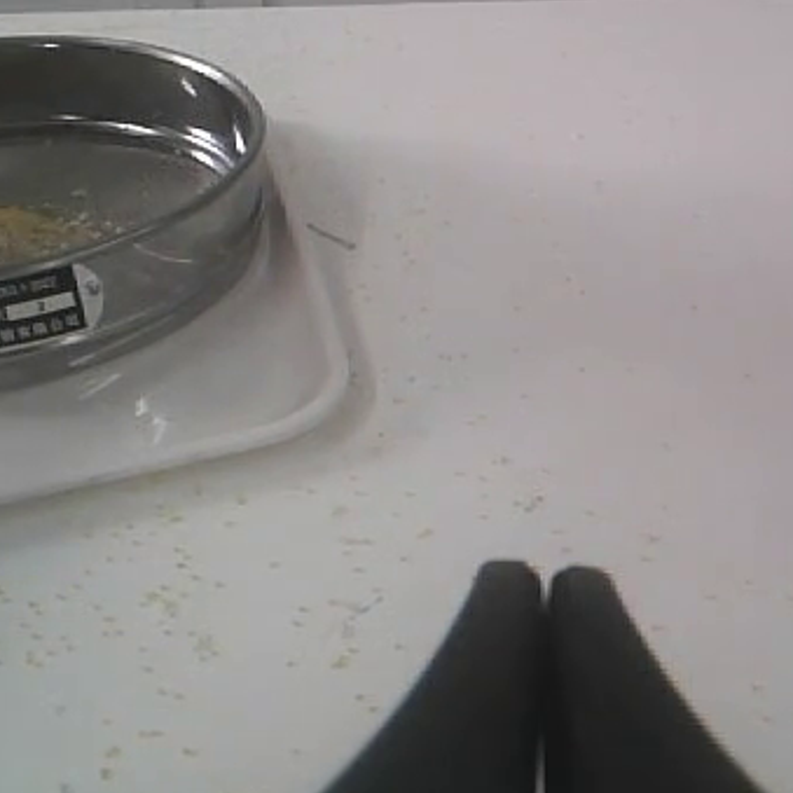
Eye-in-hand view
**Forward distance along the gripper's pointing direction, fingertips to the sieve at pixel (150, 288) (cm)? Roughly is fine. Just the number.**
27

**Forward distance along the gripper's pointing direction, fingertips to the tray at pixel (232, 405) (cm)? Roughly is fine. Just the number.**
26

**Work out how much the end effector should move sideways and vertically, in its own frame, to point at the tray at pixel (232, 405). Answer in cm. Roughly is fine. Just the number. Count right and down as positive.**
-10, 8

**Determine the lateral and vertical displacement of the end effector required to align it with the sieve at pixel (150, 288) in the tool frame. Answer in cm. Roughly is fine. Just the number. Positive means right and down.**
-13, 5

